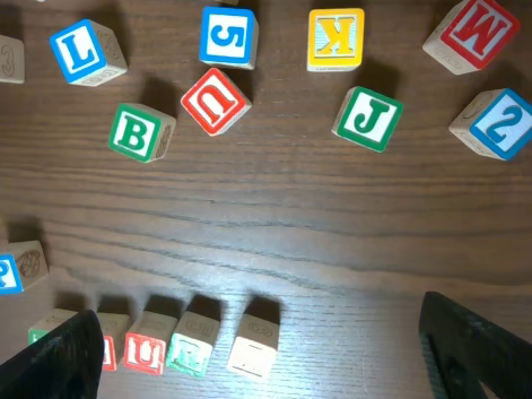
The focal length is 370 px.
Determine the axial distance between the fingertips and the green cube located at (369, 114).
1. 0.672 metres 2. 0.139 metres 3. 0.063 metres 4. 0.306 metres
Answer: 2
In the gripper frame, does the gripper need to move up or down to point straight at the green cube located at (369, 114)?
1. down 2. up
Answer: 2
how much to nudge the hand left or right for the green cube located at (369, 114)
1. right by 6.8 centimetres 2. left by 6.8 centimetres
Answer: 1
